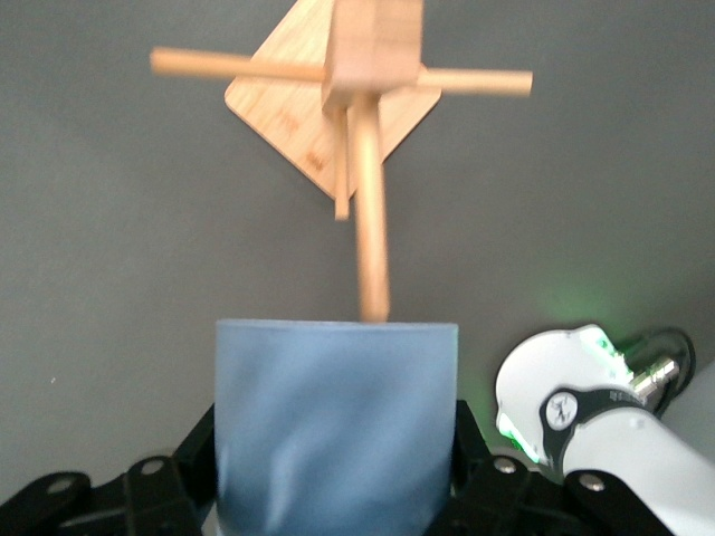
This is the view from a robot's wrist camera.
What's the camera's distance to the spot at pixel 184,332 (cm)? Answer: 50.1 centimeters
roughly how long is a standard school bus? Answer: a full-size school bus is usually around 35 to 40 feet long, or about 11 to 12 metres.
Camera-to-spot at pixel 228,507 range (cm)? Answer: 11.3 centimeters
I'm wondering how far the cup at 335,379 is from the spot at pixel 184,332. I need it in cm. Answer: 45.1 centimeters
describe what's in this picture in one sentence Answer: a black gripper holds a smooth blue cup-like object near a wooden stand with pegs on a grey surface, with part of a white robot arm lit by a green glow off to the right.
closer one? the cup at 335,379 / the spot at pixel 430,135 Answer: The cup at 335,379
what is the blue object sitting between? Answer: it's between the black fingers of the gripper.
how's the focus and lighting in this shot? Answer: a bit blurry, with fairly dim lighting
